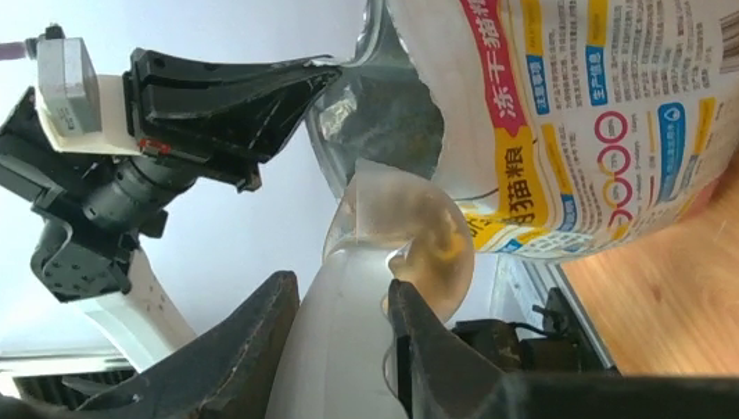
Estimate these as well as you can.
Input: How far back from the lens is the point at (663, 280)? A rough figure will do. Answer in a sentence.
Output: The point at (663, 280) lies at roughly 52cm from the camera.
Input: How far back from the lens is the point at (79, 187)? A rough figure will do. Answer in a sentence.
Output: The point at (79, 187) lies at roughly 42cm from the camera.
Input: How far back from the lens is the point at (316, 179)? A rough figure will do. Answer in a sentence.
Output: The point at (316, 179) lies at roughly 87cm from the camera.
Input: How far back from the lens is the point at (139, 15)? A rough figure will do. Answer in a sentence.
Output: The point at (139, 15) lies at roughly 72cm from the camera.
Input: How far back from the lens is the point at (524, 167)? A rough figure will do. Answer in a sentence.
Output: The point at (524, 167) lies at roughly 31cm from the camera.
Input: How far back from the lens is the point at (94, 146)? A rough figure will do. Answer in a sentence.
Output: The point at (94, 146) lies at roughly 35cm from the camera.
